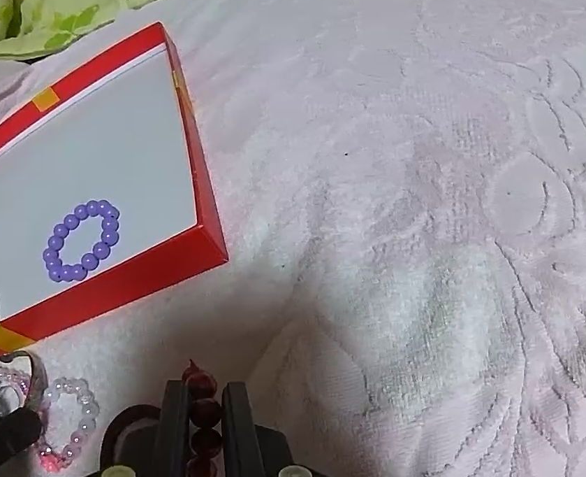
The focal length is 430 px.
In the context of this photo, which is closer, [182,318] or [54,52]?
[182,318]

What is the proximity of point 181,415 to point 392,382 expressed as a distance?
88 mm

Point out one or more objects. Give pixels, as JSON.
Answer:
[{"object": "dark red bead bracelet", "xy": [203, 446]}]

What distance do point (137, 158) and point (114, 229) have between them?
6.0 centimetres

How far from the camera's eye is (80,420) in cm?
17.3

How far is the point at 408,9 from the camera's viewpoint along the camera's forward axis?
0.308m

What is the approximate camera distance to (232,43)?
343 mm

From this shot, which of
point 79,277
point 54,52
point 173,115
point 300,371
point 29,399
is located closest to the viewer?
point 300,371

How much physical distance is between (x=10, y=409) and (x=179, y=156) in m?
0.185

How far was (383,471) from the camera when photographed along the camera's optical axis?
5.23 inches

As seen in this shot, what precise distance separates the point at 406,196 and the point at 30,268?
0.233m

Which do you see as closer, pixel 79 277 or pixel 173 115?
pixel 79 277

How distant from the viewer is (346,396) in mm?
153

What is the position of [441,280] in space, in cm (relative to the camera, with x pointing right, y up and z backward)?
(6.3, -1.6, -17.3)

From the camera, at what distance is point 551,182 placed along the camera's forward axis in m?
0.186

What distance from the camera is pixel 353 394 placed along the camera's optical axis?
15.3cm

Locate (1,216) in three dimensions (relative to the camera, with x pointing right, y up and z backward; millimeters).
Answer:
(-238, 24, -296)

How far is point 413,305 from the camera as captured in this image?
170 mm
